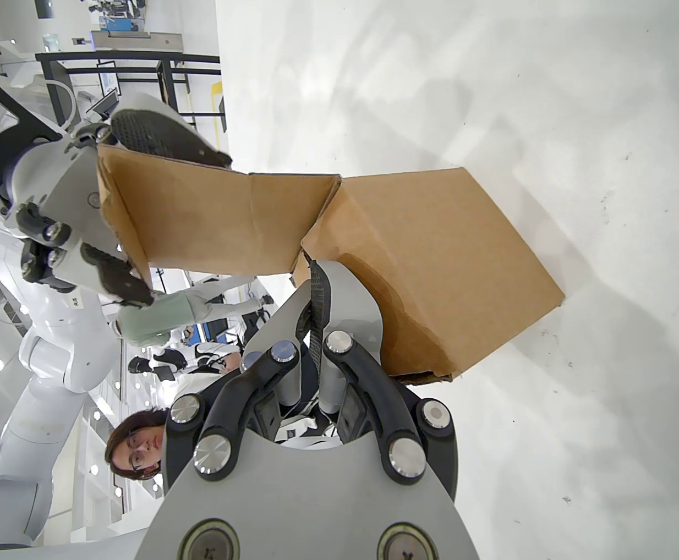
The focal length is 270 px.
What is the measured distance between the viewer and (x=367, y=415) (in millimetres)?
74

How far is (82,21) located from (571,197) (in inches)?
238.20

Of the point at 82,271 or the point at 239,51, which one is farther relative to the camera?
the point at 239,51

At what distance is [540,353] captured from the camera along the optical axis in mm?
135

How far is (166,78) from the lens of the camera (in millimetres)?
948

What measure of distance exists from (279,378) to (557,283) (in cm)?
12.7

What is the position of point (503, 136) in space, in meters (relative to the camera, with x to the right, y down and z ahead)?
(0.075, -0.066, 0.123)

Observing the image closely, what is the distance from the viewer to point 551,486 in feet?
0.47

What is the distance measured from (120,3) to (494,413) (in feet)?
18.71

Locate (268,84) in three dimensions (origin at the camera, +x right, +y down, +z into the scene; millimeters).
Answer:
(-86, -225, 290)

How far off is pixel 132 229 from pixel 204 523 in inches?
4.60

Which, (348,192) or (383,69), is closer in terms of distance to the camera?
(348,192)

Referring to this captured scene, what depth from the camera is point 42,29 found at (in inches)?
113.79

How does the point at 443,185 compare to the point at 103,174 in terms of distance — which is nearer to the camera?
the point at 103,174

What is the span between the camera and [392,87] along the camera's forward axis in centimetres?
16.4

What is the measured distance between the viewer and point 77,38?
3119mm

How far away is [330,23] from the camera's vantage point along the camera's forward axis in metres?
0.19

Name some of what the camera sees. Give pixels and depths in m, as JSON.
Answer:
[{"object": "carton", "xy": [442, 257], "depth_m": 0.107}]
